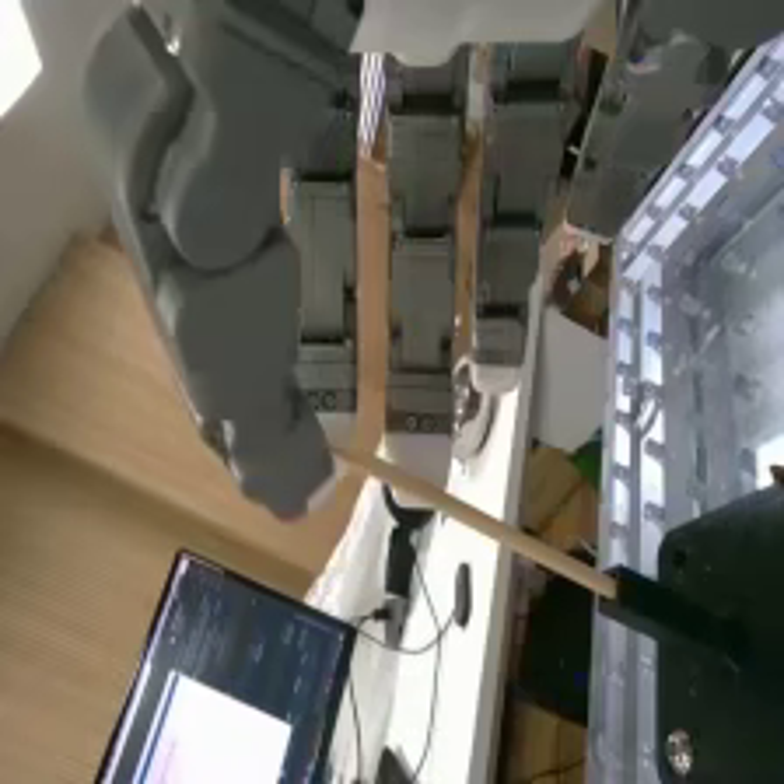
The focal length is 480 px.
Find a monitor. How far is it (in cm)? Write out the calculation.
Position in the image: (239, 680)
Endpoints: (140, 666), (331, 735)
Size in pixels = √((331 - 140)² + (735 - 666)²) = 203 px
Actual size ≈ 31.9 cm
Distance from the camera = focal length · actual size / size in pixels = 480 · 31.9 / 203 = 75.4 cm
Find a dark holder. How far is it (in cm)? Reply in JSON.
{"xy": [715, 614], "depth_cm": 16.0}
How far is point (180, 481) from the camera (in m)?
2.405
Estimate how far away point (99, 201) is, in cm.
283.9
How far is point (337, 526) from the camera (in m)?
2.461
